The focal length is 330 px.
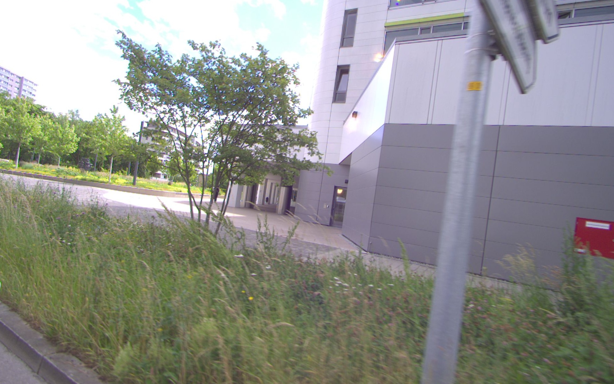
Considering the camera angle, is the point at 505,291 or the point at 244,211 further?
the point at 244,211

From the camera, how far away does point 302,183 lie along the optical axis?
2086 cm

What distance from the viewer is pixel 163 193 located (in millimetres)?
28068

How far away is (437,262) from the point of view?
27.2ft

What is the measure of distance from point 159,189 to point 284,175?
25.7 metres

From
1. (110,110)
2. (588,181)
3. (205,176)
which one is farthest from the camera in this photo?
(110,110)

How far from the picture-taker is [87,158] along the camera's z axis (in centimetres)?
5853

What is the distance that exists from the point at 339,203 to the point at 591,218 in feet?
49.5

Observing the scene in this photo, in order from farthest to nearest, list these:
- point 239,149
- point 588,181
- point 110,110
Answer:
point 110,110, point 588,181, point 239,149

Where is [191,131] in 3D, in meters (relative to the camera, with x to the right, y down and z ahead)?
(-1.89, -0.96, 5.42)

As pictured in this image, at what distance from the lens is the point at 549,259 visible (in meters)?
7.24

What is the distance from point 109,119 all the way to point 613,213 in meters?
29.5

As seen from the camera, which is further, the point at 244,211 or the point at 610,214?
the point at 244,211

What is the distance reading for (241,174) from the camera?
22.4 ft

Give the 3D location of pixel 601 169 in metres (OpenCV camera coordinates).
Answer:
(6.25, -0.45, 6.95)

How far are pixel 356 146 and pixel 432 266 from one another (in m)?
6.62

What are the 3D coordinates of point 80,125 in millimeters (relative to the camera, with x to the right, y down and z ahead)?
(-39117, -11053, 56835)

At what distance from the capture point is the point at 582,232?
7.02 meters

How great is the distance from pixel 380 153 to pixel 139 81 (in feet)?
21.3

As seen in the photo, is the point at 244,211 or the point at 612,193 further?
the point at 244,211

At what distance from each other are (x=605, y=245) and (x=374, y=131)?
6229 mm

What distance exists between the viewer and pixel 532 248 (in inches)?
292

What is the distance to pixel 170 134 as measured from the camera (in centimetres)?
594
